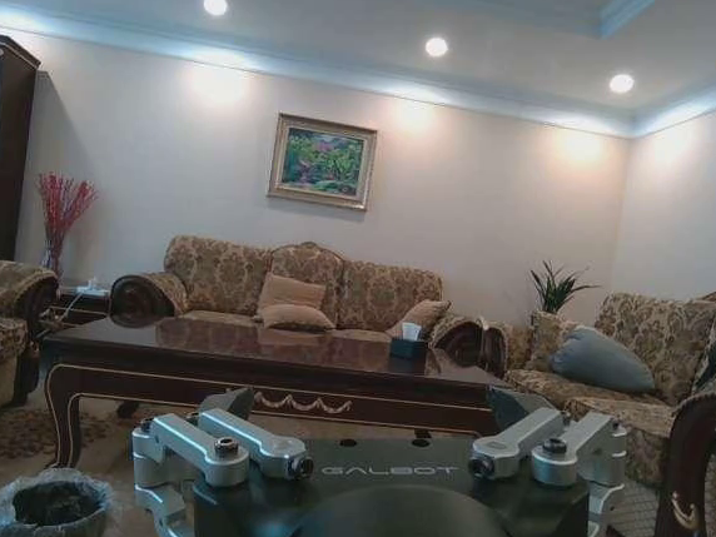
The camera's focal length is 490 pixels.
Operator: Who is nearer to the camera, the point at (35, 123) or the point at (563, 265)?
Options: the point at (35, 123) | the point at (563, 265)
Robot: the point at (35, 123)
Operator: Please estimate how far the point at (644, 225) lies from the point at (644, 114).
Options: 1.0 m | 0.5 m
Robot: 1.0 m
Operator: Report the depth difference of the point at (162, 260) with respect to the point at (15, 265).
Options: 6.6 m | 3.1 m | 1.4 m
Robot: 1.4 m
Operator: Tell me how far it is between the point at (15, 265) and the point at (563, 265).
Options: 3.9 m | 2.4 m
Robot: 3.9 m
